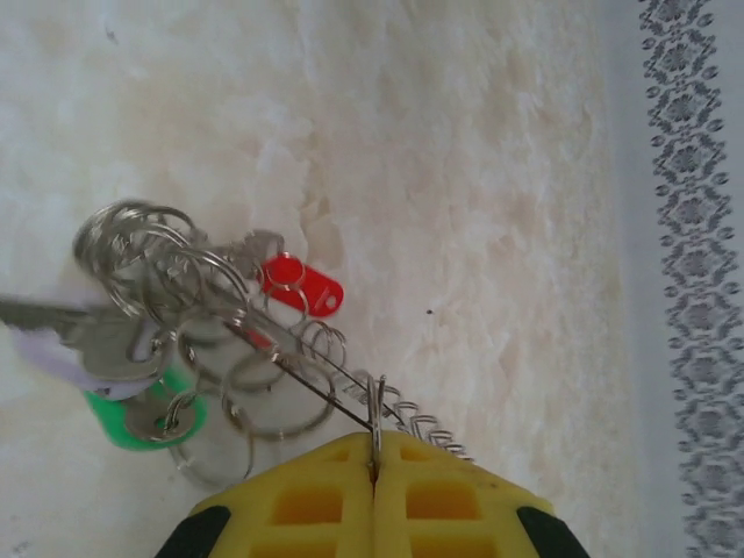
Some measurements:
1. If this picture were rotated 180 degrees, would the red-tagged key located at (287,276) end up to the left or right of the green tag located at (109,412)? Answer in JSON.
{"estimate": "left"}
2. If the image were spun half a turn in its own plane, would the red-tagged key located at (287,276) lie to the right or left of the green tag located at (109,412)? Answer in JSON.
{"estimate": "left"}
